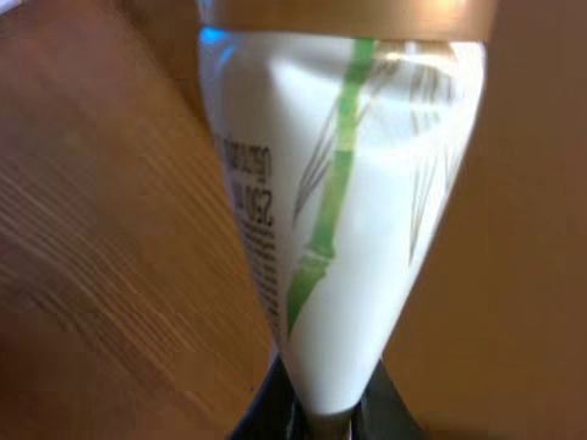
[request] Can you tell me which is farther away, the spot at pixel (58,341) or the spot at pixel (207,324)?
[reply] spot at pixel (207,324)
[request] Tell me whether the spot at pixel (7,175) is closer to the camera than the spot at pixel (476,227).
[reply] Yep
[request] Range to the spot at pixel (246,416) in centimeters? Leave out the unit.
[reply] 6.3
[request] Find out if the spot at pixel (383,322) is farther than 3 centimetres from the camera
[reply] Yep
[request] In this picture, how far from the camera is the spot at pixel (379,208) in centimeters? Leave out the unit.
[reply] 6.1
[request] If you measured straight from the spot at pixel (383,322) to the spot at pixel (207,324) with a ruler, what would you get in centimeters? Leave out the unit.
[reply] 25.8
